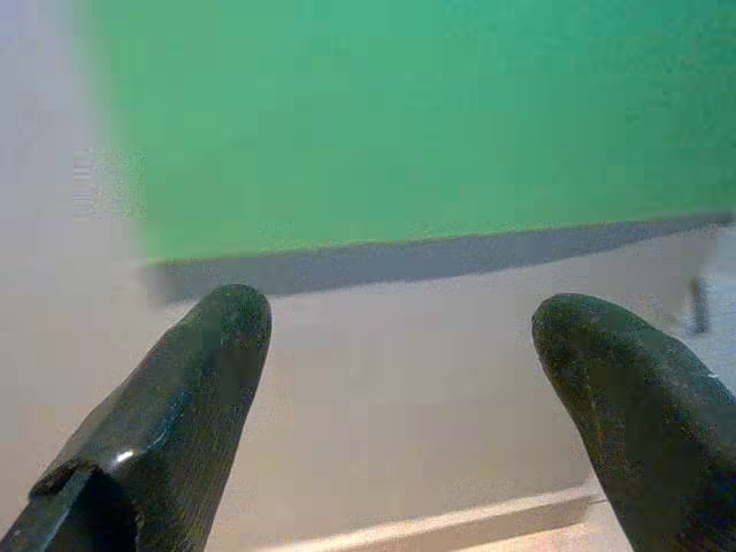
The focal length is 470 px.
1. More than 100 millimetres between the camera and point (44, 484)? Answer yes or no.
No.
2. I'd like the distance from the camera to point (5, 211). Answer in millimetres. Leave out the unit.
344
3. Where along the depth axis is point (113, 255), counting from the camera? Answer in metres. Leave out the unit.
0.378
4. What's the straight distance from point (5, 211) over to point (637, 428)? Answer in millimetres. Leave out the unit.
419
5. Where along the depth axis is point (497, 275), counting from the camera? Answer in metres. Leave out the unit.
0.468
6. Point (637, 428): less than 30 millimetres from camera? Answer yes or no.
No.
